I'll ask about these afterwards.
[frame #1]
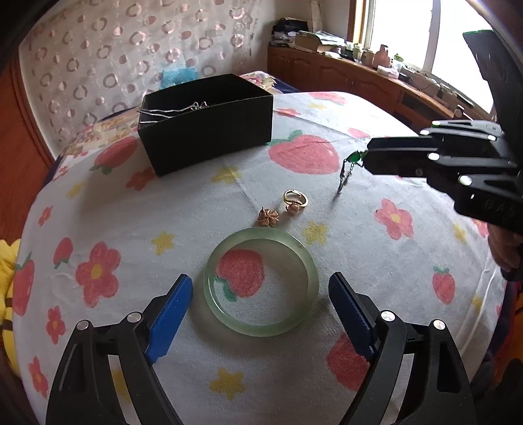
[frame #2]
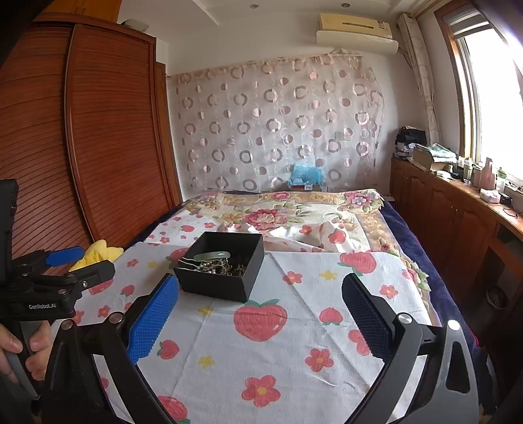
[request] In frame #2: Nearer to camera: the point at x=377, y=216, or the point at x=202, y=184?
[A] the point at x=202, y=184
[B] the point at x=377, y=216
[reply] [B] the point at x=377, y=216
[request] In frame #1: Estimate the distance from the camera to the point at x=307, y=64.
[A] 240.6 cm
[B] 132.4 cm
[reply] [B] 132.4 cm
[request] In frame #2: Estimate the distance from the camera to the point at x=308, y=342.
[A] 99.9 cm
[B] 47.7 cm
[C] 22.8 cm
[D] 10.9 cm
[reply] [C] 22.8 cm
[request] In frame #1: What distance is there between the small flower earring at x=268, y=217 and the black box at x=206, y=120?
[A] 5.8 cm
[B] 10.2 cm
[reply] [B] 10.2 cm
